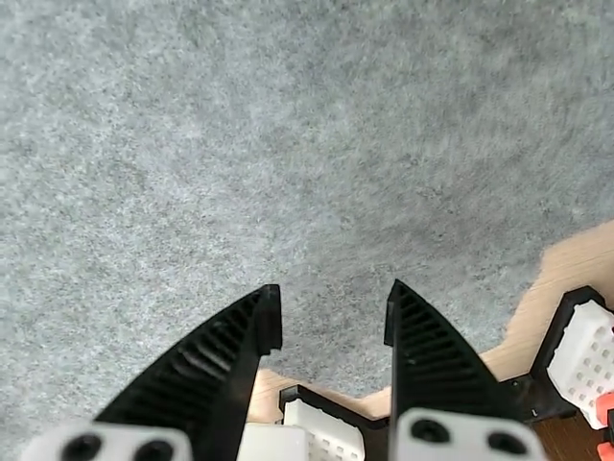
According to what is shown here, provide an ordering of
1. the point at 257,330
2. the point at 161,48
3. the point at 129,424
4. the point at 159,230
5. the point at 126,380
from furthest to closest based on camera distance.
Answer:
1. the point at 126,380
2. the point at 159,230
3. the point at 161,48
4. the point at 257,330
5. the point at 129,424

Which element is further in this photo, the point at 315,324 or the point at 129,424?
the point at 315,324

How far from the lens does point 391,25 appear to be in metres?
0.17

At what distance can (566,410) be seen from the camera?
10.01 inches

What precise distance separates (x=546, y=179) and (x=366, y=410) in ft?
0.56

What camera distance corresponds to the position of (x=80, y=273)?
0.23m

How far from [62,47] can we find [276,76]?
8.8 centimetres

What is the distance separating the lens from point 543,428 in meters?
0.27

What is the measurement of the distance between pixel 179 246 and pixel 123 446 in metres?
0.16

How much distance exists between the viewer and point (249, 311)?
0.12 metres

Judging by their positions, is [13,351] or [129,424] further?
[13,351]

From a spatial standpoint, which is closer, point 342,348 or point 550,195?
point 550,195

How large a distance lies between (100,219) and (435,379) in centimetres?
18.2

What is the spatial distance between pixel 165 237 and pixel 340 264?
3.54 inches

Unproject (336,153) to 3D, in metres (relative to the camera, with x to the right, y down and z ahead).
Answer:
(0.018, -0.033, 0.198)

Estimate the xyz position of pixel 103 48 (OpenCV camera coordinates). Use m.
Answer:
(-0.079, -0.072, 0.179)

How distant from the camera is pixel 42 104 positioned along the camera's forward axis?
0.19 meters

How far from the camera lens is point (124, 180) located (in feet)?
0.68

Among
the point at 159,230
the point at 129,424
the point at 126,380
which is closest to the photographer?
the point at 129,424

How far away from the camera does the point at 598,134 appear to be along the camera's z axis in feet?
0.63

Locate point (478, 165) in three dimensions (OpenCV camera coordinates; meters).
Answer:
(0.083, -0.027, 0.199)

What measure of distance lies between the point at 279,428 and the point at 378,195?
15.2 cm

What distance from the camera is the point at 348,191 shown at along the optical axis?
0.21 m
